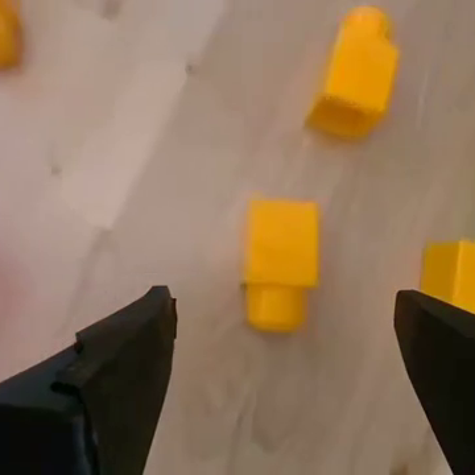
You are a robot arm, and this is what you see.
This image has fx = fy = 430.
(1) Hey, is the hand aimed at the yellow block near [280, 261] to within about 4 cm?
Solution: yes
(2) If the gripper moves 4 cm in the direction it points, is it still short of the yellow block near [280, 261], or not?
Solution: yes
